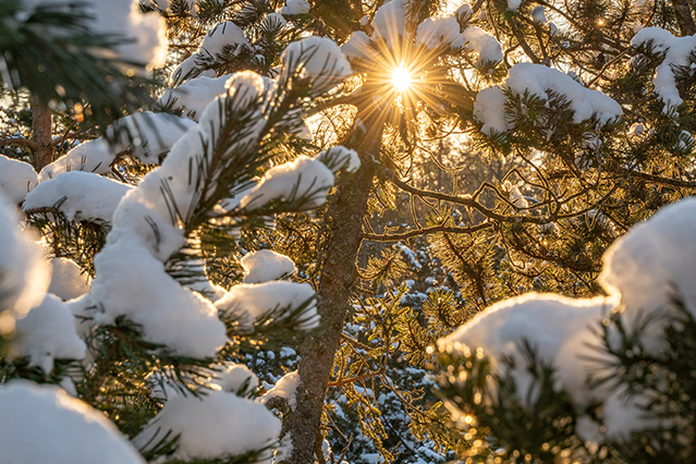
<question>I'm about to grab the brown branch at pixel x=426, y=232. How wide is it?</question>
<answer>0.04 meters</answer>
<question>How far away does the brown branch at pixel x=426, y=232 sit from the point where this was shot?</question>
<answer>2.57 meters</answer>
